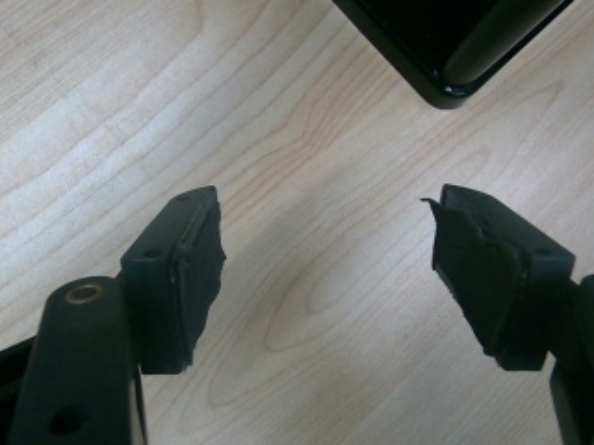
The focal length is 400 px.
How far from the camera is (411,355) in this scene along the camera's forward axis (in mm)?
163

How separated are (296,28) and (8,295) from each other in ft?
0.519

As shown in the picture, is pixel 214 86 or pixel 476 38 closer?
pixel 476 38

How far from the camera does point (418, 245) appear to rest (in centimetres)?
16.8

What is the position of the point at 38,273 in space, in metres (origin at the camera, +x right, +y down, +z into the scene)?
(-0.100, 0.020, 0.156)

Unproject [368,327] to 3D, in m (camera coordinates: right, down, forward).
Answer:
(0.029, 0.043, 0.163)

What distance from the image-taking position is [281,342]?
0.160 m

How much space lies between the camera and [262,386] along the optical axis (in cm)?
15.8

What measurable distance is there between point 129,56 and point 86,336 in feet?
0.458

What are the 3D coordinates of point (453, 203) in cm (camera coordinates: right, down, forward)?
(3.9, -0.5, 10.0)

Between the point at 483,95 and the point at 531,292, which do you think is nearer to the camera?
the point at 531,292

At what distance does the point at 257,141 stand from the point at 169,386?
103 mm

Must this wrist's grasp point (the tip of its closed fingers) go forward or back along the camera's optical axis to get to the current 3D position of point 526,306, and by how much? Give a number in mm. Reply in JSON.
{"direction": "back", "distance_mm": 32}

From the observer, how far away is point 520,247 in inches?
2.99

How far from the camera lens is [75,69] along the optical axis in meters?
0.164

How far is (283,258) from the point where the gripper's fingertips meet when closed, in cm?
6.0

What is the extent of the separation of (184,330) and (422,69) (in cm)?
14.0

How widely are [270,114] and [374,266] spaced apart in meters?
0.077

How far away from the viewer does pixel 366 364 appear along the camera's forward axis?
16.2cm

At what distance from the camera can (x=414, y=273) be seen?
16.7cm

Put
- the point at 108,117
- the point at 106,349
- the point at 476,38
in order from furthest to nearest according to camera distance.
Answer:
the point at 108,117 > the point at 476,38 > the point at 106,349

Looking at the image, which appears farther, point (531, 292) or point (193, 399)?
point (193, 399)

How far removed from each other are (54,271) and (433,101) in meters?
0.169

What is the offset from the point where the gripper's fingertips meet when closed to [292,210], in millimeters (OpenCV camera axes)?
(-8, 0, 58)

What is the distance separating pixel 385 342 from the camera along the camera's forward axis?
163 millimetres

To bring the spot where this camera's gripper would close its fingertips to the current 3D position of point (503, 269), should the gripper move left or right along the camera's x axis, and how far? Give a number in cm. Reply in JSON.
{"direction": "right", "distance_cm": 3.5}

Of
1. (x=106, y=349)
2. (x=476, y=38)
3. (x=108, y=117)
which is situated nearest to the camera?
(x=106, y=349)
